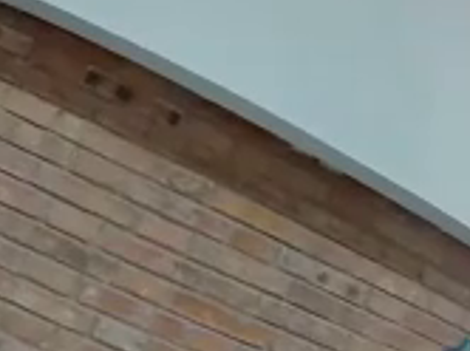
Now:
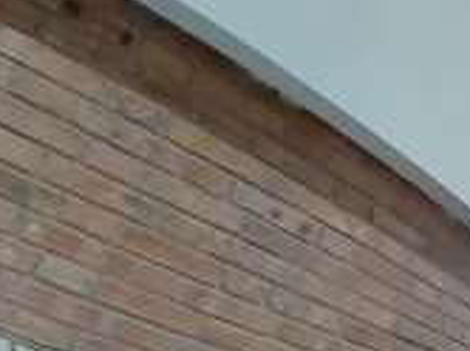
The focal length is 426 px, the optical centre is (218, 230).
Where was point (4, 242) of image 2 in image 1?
[64, 304]
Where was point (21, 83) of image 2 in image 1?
[80, 162]
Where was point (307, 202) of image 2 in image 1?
[354, 265]
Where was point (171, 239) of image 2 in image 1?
[219, 303]
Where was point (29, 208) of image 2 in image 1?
[87, 273]
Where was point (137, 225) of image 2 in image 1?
[186, 290]
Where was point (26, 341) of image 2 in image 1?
out of view
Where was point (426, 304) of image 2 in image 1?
out of view
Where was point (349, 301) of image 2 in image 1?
out of view
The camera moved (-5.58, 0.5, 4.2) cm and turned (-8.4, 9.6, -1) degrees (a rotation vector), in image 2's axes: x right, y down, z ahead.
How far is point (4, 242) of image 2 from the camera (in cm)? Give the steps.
Same point in image 1: (64, 304)
Lens distortion: too large to triangulate
Estimated depth: about 74.1 cm
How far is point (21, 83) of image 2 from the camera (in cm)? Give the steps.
Same point in image 1: (80, 162)
Lens distortion: too large to triangulate
Estimated depth: about 71.9 cm
